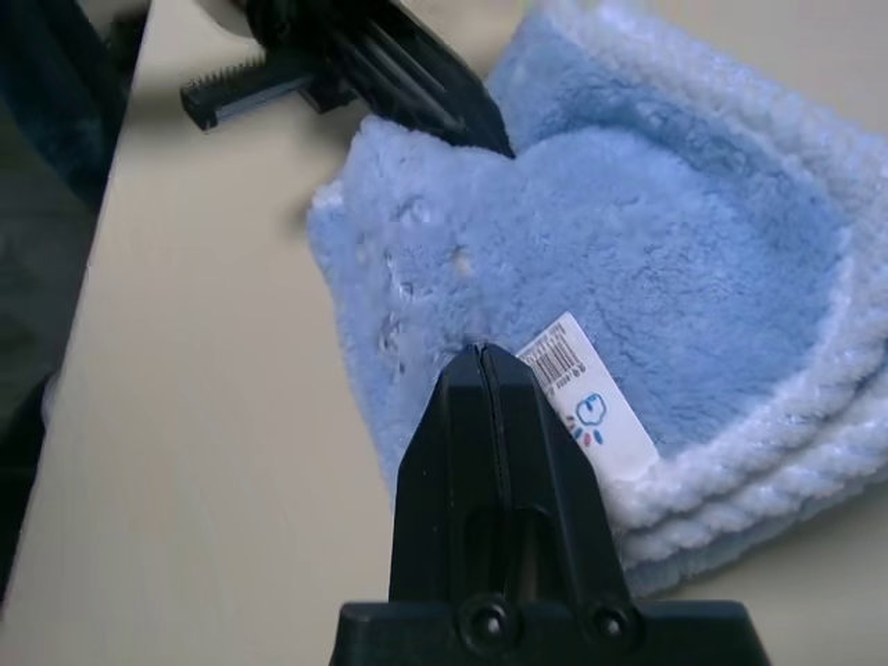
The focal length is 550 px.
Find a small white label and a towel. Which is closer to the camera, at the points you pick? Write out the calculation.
Small white label: pixel (591, 394), depth ≈ 12.2 cm
Towel: pixel (555, 222), depth ≈ 15.4 cm
Compare the depths: 12.2 < 15.4
Closer: small white label
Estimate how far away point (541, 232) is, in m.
0.153
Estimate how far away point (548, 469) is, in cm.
8.7
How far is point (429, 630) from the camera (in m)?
0.062
